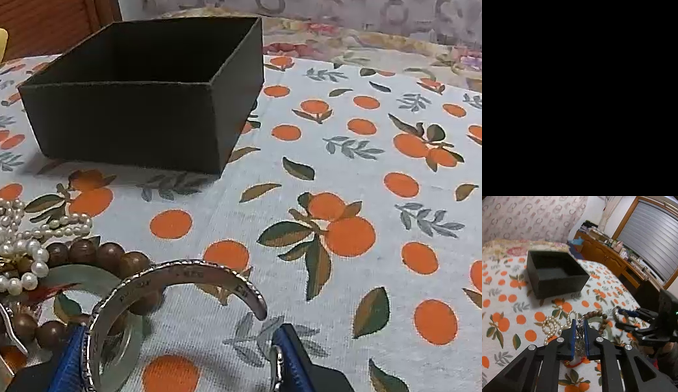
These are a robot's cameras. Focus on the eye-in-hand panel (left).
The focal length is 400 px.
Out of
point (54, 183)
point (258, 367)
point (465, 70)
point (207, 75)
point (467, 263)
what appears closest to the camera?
point (258, 367)

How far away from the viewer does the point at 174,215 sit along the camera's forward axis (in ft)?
0.661

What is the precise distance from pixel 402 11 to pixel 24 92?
203.3 cm

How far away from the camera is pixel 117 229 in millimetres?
196

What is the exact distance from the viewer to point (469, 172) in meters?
0.222

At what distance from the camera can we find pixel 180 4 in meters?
2.098

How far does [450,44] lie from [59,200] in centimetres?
212.7

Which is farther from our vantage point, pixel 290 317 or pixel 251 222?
pixel 251 222

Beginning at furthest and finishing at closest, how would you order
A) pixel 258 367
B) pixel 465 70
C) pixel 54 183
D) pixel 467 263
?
pixel 465 70, pixel 54 183, pixel 467 263, pixel 258 367

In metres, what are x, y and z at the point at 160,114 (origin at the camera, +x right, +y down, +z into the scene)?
(-0.042, -0.043, 0.205)

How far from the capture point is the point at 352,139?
24.9 cm

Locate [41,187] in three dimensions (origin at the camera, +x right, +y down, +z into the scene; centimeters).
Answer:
(-12.4, -0.7, 22.8)

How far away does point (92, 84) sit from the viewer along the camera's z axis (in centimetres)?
20.1

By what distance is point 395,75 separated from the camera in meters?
0.328

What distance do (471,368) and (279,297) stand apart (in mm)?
87

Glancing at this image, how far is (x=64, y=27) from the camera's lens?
112.4 centimetres

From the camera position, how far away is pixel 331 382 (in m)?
0.089

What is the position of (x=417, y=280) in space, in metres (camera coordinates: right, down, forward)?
(0.080, 0.035, 0.164)

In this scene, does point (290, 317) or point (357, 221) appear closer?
point (290, 317)

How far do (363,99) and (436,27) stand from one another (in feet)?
6.246

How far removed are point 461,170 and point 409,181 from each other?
42 millimetres

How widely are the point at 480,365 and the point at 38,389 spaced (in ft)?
0.512

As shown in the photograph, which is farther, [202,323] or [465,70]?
[465,70]
